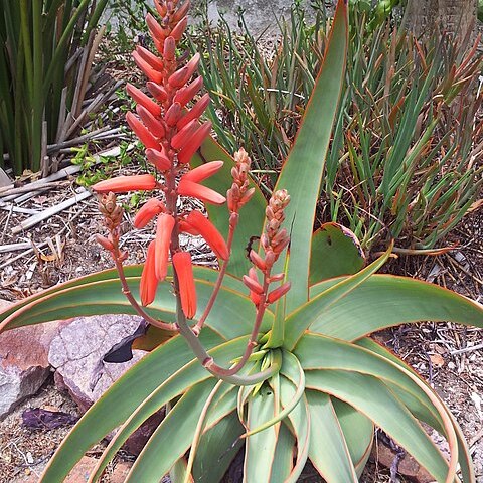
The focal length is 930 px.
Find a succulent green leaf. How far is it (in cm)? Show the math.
Pixel: (221, 212)
Edges: (210, 138), (251, 266)
Span in pixels = √((251 − 210)² + (266 − 138)²) = 134 px
Physical span ≈ 11.0 cm
Depth = focal length × physical span / span in pixels = 930 × 11.0 / 134 = 76.3 cm
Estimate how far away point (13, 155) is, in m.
1.080
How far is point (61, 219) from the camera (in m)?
1.032
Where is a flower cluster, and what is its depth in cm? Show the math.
Pixel: (271, 253)
Edges: (259, 305), (281, 189)
Span in pixels = √((281 − 259)² + (305 − 189)²) = 118 px
Physical span ≈ 6.4 cm
Depth = focal length × physical span / span in pixels = 930 × 6.4 / 118 = 50.4 cm
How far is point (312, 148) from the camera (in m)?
0.741
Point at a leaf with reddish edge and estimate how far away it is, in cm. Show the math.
Pixel: (334, 253)
Edges: (310, 284), (351, 231)
Span in pixels = √((351 − 310)² + (284 − 231)²) = 67 px
Physical span ≈ 5.6 cm
Depth = focal length × physical span / span in pixels = 930 × 5.6 / 67 = 77.7 cm
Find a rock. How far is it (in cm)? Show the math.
Pixel: (90, 355)
Edges: (67, 389), (118, 315)
Span in pixels = √((118 − 67)² + (389 − 315)²) = 90 px
Physical span ≈ 8.1 cm
Depth = focal length × physical span / span in pixels = 930 × 8.1 / 90 = 83.7 cm
